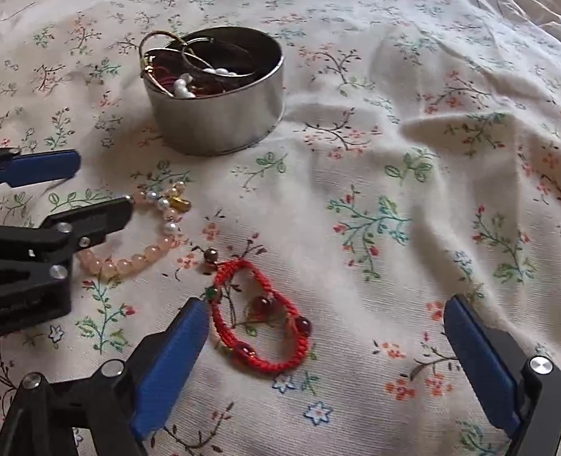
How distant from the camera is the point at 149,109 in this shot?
238mm

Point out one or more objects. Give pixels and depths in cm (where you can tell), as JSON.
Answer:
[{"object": "red cord bracelet", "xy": [261, 314]}, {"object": "floral bedspread", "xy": [482, 178], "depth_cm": 16.3}, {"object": "round metal tin", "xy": [225, 121], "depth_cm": 18.9}, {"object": "pink bead bracelet", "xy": [135, 257]}]

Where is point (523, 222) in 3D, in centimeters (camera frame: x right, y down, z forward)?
(12.6, -0.2, 13.4)

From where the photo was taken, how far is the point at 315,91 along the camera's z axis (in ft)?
0.759

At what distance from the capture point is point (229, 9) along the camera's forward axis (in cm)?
37.8

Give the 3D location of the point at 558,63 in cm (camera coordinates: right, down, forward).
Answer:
(32.0, -19.6, 23.6)

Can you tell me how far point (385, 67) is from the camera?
24.1 centimetres

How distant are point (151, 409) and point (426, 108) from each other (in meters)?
0.242

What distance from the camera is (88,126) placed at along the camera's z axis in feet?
0.828

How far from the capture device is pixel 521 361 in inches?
2.53

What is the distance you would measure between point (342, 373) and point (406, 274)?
0.056m

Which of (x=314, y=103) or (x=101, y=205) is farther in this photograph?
(x=314, y=103)

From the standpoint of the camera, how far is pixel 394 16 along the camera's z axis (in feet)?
1.042

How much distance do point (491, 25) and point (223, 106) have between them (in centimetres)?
37.0

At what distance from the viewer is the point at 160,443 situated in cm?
9.9

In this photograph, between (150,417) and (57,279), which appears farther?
(57,279)

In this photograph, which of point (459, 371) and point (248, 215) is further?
point (248, 215)
